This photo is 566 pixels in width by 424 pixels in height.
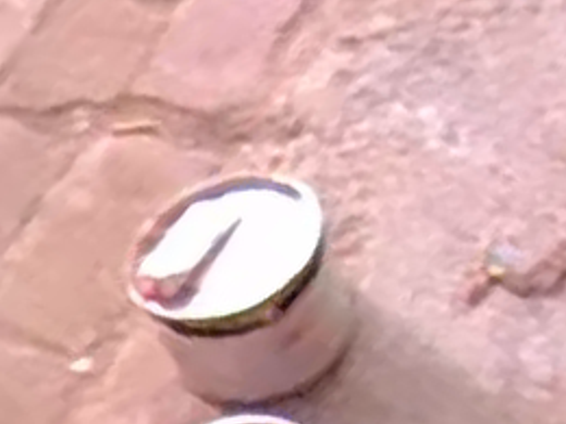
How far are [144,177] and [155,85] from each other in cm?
10.1

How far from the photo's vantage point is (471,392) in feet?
3.54

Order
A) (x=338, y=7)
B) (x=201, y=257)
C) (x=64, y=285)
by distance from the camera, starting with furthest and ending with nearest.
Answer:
(x=338, y=7) → (x=64, y=285) → (x=201, y=257)

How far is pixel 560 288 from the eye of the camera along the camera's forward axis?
3.680ft

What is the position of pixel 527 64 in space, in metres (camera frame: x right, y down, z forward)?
(0.219, -0.133, 1.260)

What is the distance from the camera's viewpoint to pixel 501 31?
129.5 cm

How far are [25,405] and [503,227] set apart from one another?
40.5 cm

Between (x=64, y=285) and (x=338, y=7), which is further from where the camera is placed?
(x=338, y=7)

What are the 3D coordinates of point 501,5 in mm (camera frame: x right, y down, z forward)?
(202, -192, 1307)

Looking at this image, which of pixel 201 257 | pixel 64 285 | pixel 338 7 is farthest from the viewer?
pixel 338 7

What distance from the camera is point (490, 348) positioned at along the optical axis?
3.598 ft

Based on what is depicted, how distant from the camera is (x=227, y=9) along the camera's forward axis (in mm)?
1351

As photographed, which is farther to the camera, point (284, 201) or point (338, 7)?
point (338, 7)

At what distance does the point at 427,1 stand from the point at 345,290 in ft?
1.10

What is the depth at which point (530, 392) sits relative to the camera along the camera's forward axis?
3.519 feet

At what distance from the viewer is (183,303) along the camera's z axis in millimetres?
1042

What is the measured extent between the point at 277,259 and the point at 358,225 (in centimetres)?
14.0

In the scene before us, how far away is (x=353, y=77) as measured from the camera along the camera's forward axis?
4.174 feet

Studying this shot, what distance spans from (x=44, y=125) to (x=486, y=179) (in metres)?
0.40

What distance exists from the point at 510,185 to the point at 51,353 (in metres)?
0.40

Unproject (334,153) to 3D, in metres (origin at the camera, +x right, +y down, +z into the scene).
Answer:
(0.044, -0.051, 1.226)

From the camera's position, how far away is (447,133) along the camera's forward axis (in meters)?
1.22
